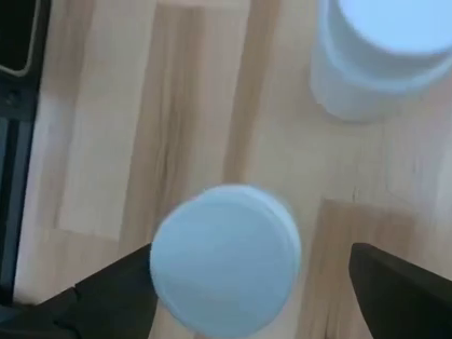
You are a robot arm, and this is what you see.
- How far is the round white cap at (226, 252) from my fingertips (mm)? Answer in JSON.
- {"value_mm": 28}
